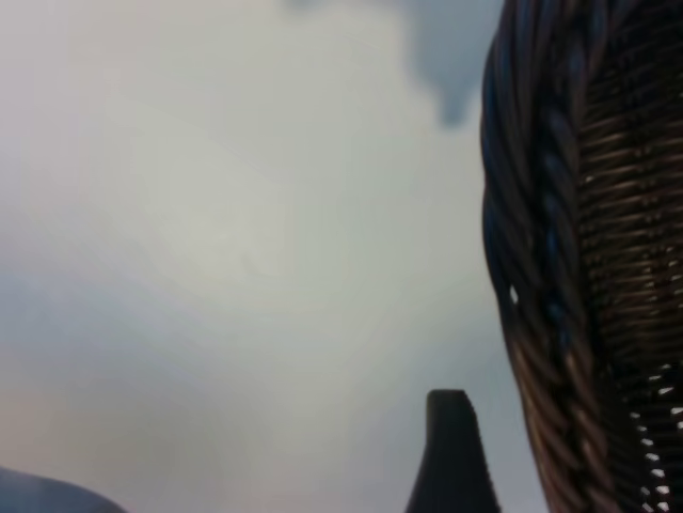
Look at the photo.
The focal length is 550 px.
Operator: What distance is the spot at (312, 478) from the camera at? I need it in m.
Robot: 0.249 metres.
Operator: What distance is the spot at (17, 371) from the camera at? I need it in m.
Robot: 0.229 metres.
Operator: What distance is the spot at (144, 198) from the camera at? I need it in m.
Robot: 0.202 metres.
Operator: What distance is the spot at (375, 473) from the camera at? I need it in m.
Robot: 0.247 metres.
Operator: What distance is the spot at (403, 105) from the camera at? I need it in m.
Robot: 0.190 metres.
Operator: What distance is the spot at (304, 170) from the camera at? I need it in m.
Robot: 0.198 metres.
